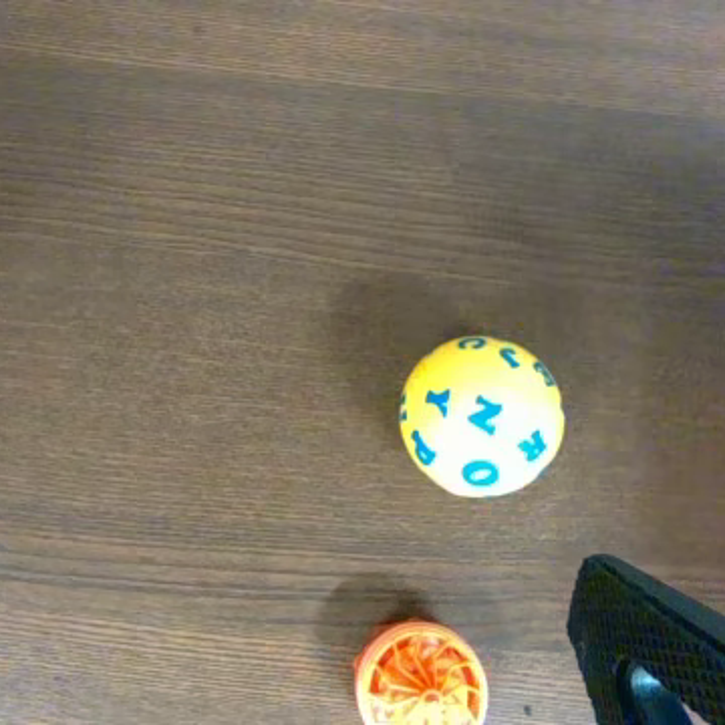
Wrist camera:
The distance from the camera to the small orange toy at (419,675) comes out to 25.8 centimeters.
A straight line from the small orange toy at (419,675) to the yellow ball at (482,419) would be 10.5 centimeters long.
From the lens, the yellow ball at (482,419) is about 24.5 centimeters away.
